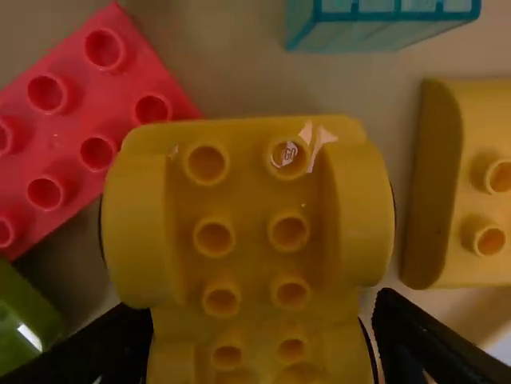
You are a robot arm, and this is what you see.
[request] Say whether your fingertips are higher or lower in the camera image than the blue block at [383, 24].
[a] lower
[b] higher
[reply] a
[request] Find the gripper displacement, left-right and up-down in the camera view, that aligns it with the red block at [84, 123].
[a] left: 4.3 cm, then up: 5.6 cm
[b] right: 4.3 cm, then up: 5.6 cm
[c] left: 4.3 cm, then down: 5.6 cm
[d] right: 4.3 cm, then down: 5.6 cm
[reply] a
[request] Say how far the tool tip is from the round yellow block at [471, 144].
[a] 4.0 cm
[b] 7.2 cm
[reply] b
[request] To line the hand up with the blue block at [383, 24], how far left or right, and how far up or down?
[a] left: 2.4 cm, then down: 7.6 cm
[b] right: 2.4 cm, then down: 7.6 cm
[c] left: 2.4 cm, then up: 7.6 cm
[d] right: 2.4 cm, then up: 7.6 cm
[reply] d
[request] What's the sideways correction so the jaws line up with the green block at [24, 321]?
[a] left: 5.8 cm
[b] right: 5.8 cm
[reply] a
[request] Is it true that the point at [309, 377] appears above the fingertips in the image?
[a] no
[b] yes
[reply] a
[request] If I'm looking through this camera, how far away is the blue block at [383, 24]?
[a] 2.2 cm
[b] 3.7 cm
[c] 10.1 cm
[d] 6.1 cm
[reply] d
